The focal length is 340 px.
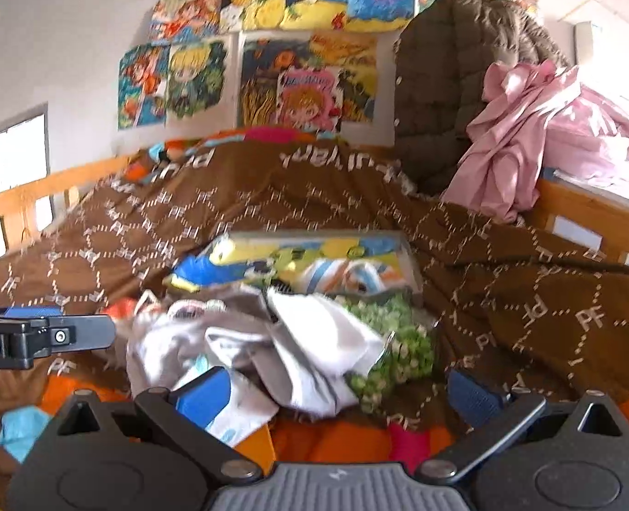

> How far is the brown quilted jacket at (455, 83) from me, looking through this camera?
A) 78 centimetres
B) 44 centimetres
A) 78 centimetres
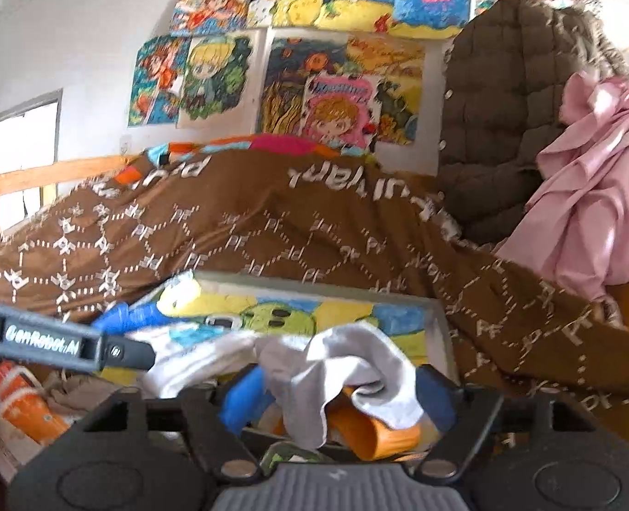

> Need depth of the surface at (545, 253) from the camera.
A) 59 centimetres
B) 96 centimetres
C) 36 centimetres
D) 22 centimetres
C) 36 centimetres
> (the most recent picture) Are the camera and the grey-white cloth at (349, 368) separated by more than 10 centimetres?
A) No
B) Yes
B) Yes
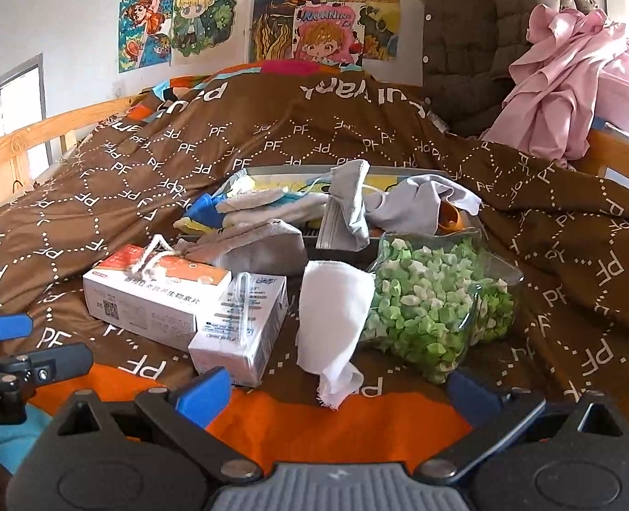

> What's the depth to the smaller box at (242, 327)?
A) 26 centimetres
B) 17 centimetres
A) 26 centimetres
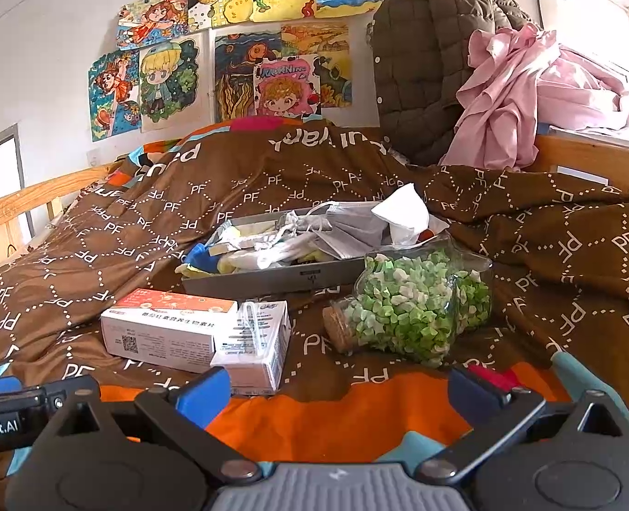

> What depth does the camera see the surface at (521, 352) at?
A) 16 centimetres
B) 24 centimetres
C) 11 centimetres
B) 24 centimetres
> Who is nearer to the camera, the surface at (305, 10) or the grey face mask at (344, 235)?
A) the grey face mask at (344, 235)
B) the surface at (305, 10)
A) the grey face mask at (344, 235)
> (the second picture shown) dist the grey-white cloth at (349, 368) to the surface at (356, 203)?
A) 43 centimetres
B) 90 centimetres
A) 43 centimetres
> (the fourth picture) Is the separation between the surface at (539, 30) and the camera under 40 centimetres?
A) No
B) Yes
A) No
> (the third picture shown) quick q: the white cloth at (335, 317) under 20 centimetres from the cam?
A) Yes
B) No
B) No
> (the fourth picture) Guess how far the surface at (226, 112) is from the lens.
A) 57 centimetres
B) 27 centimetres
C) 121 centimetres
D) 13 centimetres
C) 121 centimetres
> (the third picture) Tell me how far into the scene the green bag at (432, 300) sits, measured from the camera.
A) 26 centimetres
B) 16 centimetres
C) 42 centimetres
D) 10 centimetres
A) 26 centimetres
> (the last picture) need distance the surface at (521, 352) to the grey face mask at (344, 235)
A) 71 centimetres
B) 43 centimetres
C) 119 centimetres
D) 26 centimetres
D) 26 centimetres
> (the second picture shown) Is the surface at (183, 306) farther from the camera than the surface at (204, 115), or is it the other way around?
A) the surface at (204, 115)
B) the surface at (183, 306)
A) the surface at (204, 115)
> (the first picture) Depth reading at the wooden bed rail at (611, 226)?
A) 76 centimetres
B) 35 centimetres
B) 35 centimetres
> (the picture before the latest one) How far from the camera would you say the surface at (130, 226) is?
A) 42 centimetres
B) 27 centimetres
A) 42 centimetres
